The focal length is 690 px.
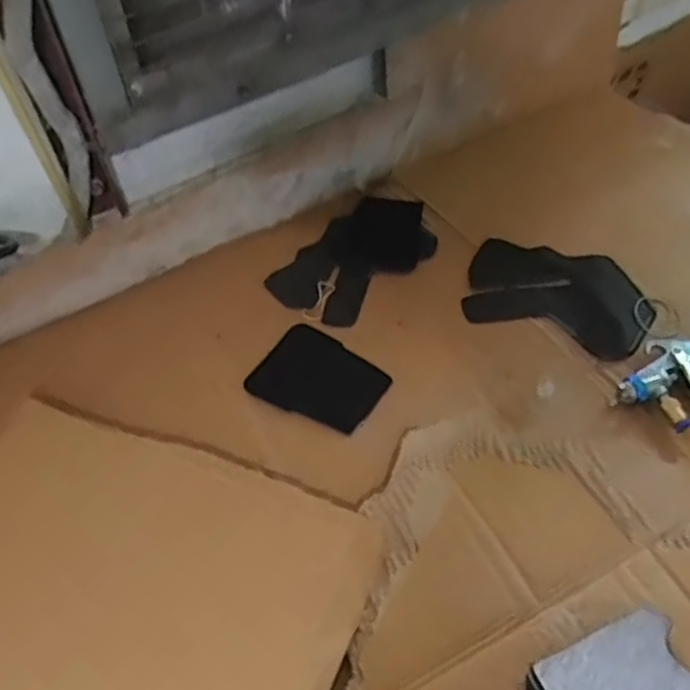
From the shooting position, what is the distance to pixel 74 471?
612mm

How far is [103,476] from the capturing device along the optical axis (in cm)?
61.2

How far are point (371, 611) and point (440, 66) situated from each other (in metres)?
0.627

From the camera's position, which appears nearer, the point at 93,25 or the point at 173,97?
the point at 93,25

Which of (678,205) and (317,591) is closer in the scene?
(317,591)

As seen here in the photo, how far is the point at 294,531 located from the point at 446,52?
1.903 ft

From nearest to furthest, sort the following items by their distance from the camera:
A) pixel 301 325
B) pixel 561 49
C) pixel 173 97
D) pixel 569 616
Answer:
1. pixel 569 616
2. pixel 173 97
3. pixel 301 325
4. pixel 561 49

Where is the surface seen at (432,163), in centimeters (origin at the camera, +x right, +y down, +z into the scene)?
(12.6, -25.9, 98.6)

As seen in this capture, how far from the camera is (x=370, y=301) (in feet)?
2.398

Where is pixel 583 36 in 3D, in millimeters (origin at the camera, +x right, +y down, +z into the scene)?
(326, -422, 944)

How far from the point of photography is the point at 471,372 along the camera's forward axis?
0.685 meters

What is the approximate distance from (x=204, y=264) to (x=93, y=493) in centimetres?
31.2

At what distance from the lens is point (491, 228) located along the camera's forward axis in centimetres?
95.9

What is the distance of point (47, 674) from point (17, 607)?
0.192 feet

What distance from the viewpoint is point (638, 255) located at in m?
0.846

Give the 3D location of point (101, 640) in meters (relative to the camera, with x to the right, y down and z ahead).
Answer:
(-0.197, 0.240, 0.561)

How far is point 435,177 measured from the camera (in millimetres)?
992

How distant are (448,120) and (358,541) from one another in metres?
0.612

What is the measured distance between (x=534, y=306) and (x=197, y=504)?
0.394 meters

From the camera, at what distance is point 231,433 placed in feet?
2.173

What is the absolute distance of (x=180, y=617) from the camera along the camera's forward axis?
0.580 metres

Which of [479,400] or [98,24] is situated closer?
[98,24]

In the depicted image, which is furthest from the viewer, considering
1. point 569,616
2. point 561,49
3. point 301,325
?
point 561,49
